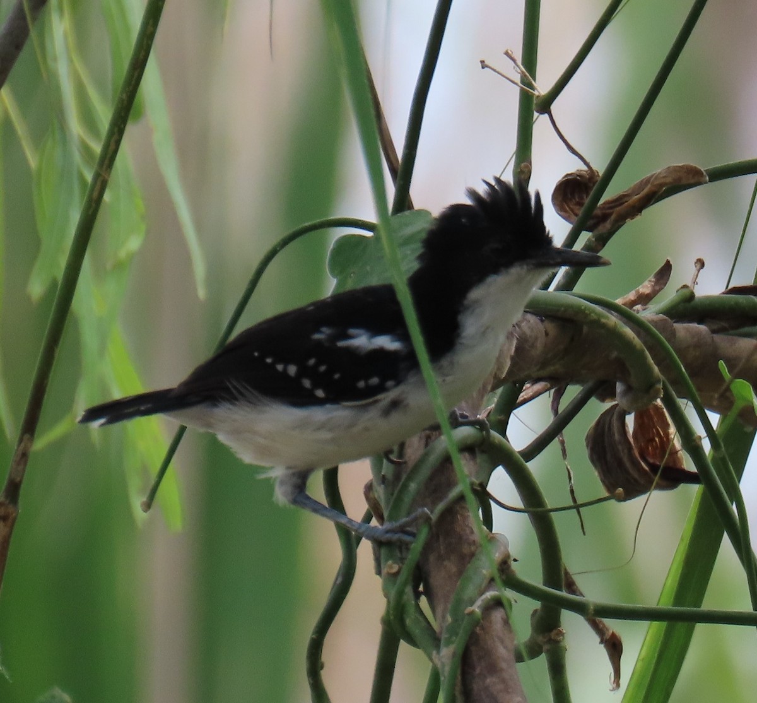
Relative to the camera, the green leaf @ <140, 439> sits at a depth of 31.4 cm.
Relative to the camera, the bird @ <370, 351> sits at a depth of 33.2 cm.
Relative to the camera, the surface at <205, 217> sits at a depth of 40.0 cm.
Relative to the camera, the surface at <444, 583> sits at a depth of 25.2 cm.
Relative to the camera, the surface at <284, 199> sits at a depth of 38.0 cm.
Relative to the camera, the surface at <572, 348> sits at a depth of 28.5 cm.
